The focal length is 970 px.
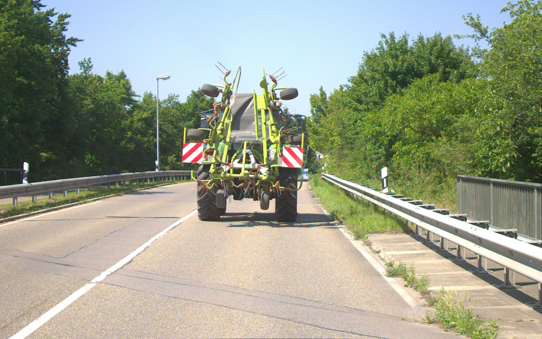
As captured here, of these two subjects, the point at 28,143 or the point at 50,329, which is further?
the point at 28,143

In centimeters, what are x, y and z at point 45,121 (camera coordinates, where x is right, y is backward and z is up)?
(-1016, -4399, 199)

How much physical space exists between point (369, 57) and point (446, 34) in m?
3.45

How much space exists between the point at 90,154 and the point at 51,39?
17.7 metres

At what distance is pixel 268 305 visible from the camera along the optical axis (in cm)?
980

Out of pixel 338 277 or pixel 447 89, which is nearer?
pixel 338 277

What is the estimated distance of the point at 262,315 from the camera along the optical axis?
9.18 meters

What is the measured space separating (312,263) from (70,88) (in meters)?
39.8

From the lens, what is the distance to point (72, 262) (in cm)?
1352

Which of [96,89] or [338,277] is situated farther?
[96,89]

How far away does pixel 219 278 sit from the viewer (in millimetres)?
11935

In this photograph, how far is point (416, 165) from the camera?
31907 mm

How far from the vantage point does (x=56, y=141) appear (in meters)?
51.7

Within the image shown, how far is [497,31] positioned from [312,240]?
492cm

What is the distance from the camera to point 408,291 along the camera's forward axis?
433 inches

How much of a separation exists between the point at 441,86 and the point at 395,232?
17.1 m

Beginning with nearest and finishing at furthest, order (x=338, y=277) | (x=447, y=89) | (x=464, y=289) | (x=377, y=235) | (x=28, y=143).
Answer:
(x=464, y=289)
(x=338, y=277)
(x=377, y=235)
(x=447, y=89)
(x=28, y=143)

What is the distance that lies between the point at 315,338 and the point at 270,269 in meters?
4.81

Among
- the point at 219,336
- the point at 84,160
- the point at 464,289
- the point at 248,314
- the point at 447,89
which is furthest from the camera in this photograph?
the point at 84,160

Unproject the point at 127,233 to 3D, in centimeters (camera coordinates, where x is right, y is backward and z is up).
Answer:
(-275, -1869, -129)

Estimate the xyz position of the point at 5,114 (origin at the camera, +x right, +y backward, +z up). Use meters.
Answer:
(-10.29, -37.73, 1.99)

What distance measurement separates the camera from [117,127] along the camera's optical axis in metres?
64.5

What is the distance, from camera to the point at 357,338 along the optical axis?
8188mm
